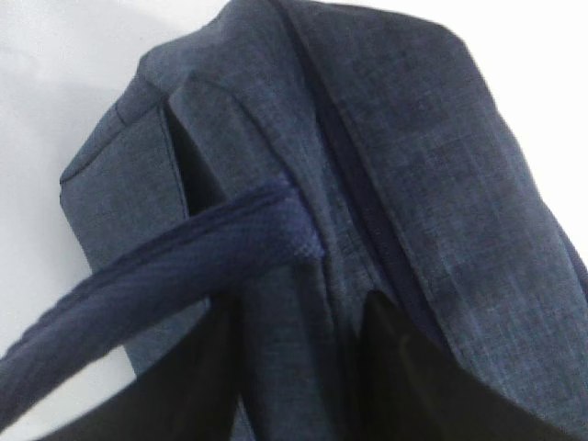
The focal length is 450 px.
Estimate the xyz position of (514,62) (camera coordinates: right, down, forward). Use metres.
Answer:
(0.212, -0.137, 0.440)

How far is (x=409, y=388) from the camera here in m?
0.08

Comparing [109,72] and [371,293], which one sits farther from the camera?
[109,72]

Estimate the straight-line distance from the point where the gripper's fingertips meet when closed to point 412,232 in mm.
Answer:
40

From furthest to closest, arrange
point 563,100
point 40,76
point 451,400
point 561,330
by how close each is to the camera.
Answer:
point 563,100 → point 40,76 → point 561,330 → point 451,400

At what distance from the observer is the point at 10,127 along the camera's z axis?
0.24 meters

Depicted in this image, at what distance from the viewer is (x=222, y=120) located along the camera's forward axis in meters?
0.11

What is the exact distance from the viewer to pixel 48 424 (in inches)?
9.36

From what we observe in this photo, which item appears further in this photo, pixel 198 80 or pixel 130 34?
pixel 130 34

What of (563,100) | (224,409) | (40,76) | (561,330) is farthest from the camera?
(563,100)

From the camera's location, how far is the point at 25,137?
24.4 cm

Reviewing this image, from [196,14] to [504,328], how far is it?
0.26 meters

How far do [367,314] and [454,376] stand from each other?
0.03 metres

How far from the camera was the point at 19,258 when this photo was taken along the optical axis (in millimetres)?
239

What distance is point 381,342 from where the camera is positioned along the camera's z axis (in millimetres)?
97

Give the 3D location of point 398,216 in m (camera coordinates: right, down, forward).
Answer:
(0.028, 0.003, 0.120)

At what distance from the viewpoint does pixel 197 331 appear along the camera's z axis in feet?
0.31

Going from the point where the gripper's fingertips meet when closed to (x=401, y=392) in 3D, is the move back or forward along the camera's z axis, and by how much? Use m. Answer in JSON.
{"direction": "back", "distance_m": 0.037}

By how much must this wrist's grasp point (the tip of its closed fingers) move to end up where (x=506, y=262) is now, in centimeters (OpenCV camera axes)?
(5.6, -2.0, 0.5)

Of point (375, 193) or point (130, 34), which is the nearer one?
point (375, 193)

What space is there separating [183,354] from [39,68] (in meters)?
0.23

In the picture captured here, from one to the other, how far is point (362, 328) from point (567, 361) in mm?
60

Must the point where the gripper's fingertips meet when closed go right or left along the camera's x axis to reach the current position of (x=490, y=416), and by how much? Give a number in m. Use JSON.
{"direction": "right", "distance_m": 0.026}

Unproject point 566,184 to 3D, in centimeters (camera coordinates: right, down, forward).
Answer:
(27.5, -2.1, 46.1)

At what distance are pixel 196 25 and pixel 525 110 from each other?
32.5 centimetres

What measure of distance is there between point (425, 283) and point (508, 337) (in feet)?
0.09

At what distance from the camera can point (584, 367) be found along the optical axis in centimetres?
12.5
